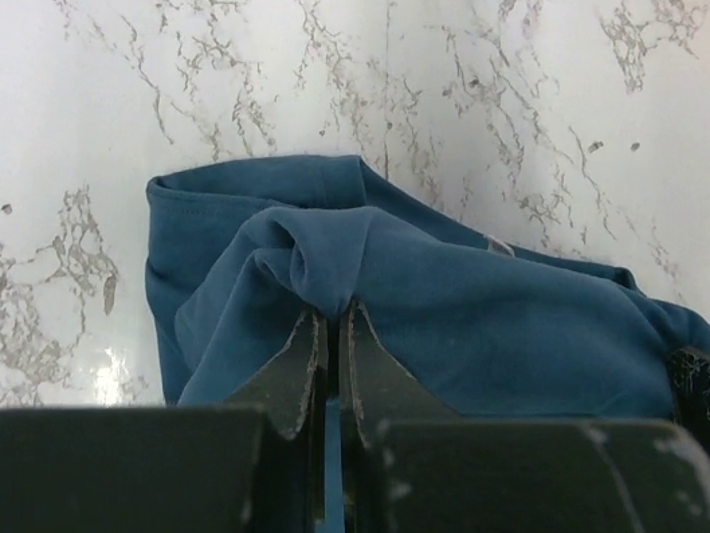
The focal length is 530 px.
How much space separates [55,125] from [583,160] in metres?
0.282

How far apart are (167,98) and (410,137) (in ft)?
0.417

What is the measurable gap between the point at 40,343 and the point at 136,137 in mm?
108

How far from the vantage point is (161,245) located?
0.797ft

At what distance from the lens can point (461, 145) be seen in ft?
0.945

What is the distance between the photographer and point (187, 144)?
259mm

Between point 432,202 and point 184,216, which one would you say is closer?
point 184,216

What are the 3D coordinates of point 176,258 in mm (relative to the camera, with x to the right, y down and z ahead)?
(-83, -4, 243)

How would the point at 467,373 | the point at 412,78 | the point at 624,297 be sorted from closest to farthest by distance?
1. the point at 467,373
2. the point at 624,297
3. the point at 412,78

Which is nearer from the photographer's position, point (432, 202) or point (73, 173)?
point (73, 173)

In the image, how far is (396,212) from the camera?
268 millimetres

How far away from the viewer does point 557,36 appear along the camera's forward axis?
30.4 centimetres

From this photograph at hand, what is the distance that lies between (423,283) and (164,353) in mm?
142

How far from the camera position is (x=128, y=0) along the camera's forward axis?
257mm

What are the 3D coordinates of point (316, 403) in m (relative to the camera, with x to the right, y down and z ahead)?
(-0.006, 0.021, 0.080)

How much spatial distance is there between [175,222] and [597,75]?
25.3 centimetres

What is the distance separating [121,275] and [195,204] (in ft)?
0.171

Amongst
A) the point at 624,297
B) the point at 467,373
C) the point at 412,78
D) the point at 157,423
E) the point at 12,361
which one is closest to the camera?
the point at 157,423

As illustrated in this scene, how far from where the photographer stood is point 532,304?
7.15 inches

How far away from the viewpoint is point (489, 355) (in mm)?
178

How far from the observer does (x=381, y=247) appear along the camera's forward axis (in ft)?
0.531

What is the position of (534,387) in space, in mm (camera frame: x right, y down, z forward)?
(62, 42, 185)

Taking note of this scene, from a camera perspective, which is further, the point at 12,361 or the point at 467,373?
the point at 12,361
